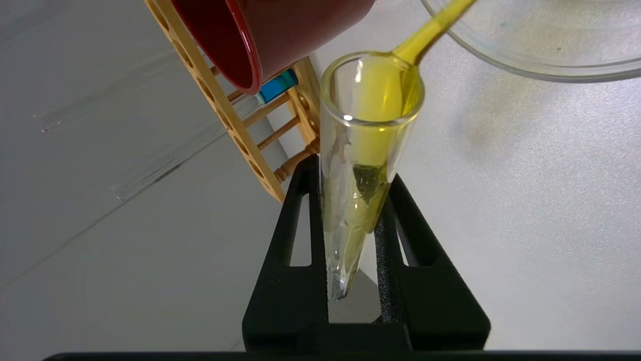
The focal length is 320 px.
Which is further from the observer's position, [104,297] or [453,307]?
[104,297]

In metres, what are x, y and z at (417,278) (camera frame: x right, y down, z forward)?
(0.024, 0.024, 0.078)

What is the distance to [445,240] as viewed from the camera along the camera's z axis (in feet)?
0.957

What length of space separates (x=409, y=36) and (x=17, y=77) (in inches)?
17.44

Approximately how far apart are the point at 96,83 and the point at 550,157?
1.578 ft

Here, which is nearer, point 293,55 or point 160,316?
point 293,55

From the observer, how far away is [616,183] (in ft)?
0.434

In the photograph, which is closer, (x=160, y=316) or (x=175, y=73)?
(x=175, y=73)

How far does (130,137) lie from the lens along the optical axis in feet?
1.486

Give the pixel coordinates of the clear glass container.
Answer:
(541, 45)

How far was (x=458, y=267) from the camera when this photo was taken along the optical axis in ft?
0.992

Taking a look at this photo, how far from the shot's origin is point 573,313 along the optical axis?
205mm

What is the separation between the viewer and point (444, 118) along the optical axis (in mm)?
193

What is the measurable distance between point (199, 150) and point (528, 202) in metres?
0.457

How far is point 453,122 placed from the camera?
188 millimetres

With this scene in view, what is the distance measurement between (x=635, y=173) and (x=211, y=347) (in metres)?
0.739

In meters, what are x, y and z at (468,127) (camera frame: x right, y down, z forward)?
(0.085, -0.028, 0.181)

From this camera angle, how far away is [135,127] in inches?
17.80
